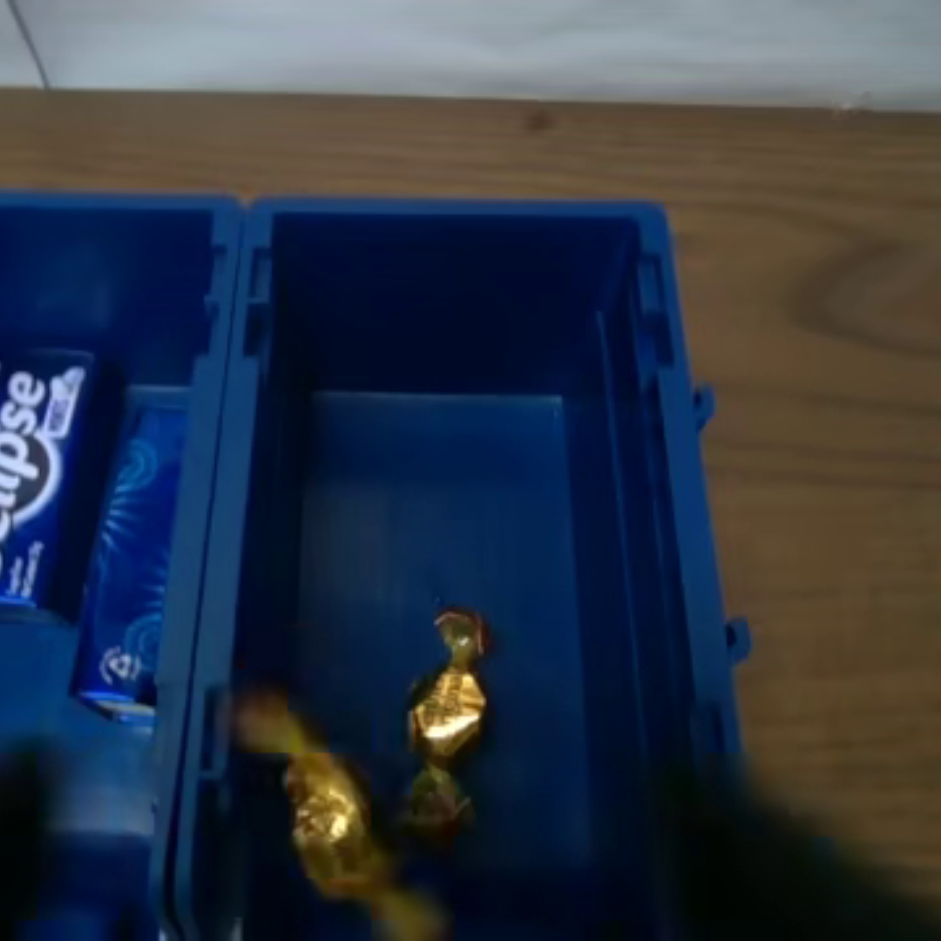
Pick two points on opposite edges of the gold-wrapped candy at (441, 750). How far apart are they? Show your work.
Physical span ≈ 6.0 cm
Endpoints: (431, 839), (459, 610)
Span in pixels = √((459 − 431)² + (839 − 610)²) = 231 px
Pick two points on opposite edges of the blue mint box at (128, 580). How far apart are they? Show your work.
Physical span ≈ 7.8 cm
Endpoints: (113, 713), (148, 409)
Span in pixels = √((148 − 113)² + (713 − 409)²) = 306 px
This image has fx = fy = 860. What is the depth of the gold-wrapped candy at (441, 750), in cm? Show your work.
Depth = focal length × physical span ÷ span in pixels = 860 × 6.0 ÷ 231 = 22.3 cm
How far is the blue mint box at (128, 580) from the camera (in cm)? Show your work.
Depth = focal length × physical span ÷ span in pixels = 860 × 7.8 ÷ 306 = 21.9 cm
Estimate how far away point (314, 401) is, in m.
0.27
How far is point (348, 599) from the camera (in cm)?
24.4
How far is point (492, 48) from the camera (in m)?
0.32
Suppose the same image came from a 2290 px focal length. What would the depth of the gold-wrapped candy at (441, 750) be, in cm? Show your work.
Depth = focal length × physical span ÷ span in pixels = 2290 × 6.0 ÷ 231 = 59.5 cm
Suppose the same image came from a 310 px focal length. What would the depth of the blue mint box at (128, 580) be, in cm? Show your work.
Depth = focal length × physical span ÷ span in pixels = 310 × 7.8 ÷ 306 = 7.9 cm
